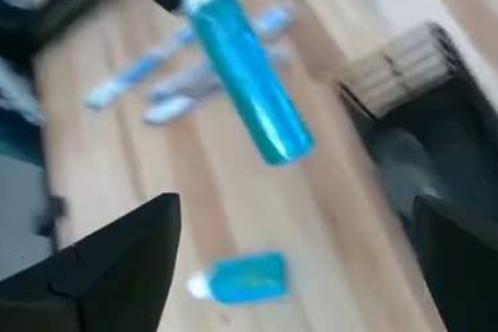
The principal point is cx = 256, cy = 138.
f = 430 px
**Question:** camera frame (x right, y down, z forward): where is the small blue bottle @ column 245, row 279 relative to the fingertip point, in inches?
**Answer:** (-0.8, 4.1, 10.3)

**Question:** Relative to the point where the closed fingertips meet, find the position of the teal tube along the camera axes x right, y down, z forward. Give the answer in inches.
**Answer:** (-0.1, -0.8, 2.1)

